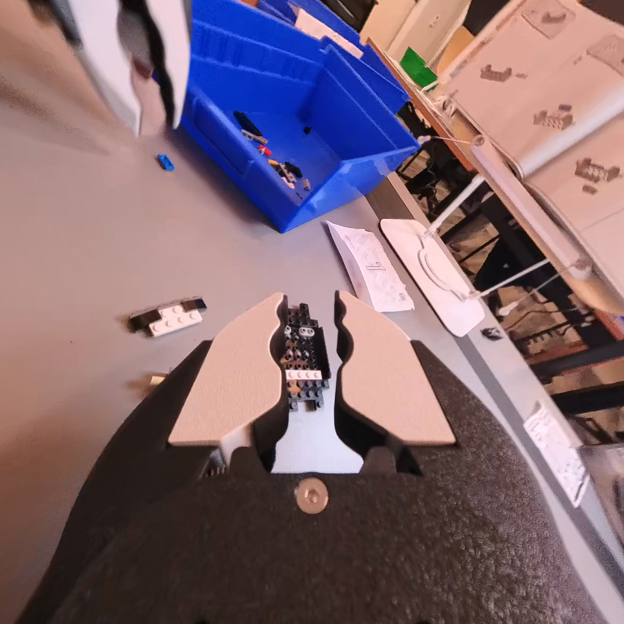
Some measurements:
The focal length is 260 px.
What's the z-distance of the black brick assembly at (305,354) from the camera? (in cm)

22.7 cm

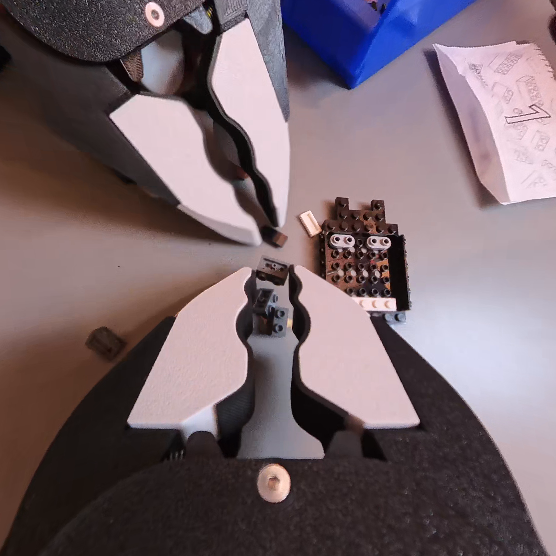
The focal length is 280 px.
What's the z-distance of the blue parts bin at (373,28) from the camera? (in cm)

15.8 cm

